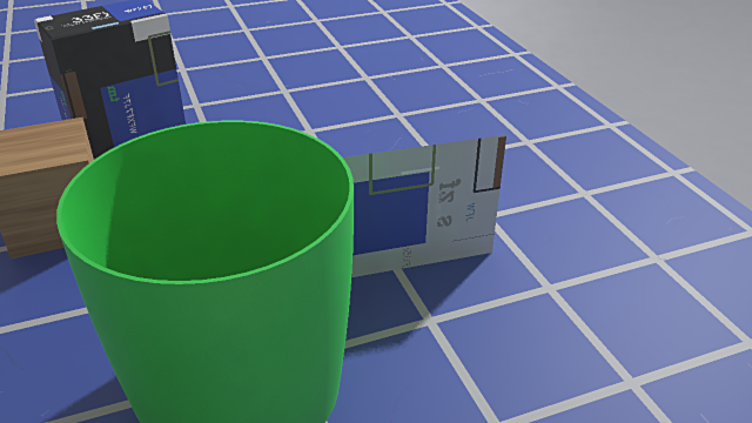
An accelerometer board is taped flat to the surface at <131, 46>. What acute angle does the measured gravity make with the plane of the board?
About 0°.
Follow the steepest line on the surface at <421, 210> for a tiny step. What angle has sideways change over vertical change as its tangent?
About 0°.
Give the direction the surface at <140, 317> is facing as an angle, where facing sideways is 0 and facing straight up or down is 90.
About 2°.
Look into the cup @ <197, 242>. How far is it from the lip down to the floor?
About 8.4 centimeters.
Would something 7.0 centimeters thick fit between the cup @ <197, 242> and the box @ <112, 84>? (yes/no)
Yes.
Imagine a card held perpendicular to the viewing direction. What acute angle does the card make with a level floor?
About 55°.
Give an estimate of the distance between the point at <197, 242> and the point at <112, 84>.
About 14.6 centimeters.
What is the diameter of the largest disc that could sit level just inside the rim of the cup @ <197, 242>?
About 8.4 centimeters.
